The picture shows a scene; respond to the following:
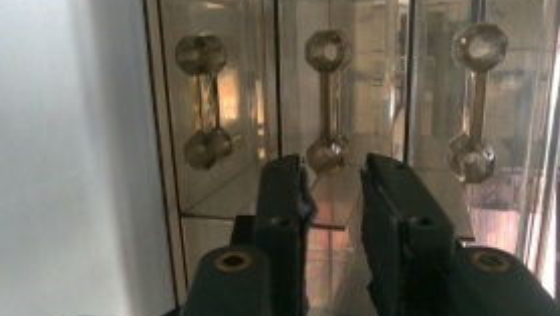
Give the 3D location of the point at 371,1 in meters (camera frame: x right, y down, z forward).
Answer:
(0.022, -0.037, 0.104)

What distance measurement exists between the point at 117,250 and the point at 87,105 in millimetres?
39

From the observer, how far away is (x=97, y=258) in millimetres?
112

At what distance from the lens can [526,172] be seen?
0.332 ft

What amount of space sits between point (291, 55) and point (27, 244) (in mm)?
70

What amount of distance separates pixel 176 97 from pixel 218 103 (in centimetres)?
1.3

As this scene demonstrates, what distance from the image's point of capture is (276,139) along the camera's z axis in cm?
10.3

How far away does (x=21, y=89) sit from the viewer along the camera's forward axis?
89mm

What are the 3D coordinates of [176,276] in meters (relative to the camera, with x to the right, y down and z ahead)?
(-0.032, 0.037, 0.135)

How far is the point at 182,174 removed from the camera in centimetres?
13.1

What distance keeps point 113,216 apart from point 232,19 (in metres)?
0.060

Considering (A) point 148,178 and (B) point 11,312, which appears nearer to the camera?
(B) point 11,312

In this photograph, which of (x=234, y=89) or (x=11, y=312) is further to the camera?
(x=234, y=89)

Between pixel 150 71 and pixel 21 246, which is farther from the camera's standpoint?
pixel 150 71

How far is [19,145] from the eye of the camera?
89 millimetres

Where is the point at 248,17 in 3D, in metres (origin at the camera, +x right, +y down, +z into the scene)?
(-0.008, -0.036, 0.113)

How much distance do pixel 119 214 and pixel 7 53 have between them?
49 mm

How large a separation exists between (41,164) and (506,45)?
10.2 centimetres

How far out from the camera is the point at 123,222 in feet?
0.393

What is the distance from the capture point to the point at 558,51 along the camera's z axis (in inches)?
3.69

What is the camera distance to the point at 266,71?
0.113 meters
